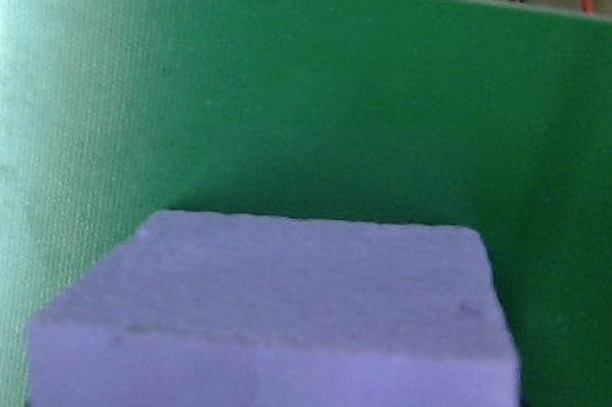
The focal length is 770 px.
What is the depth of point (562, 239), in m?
0.14
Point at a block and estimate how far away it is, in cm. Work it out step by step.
Pixel: (272, 369)
Edge pixels: (27, 370), (519, 370)
Span in pixels = 519 - 27 = 492 px
Real span ≈ 6.1 cm
Distance from the camera = focal length * real span / span in pixels = 770 * 6.1 / 492 = 9.5 cm
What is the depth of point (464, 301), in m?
0.11
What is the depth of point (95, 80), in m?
0.15
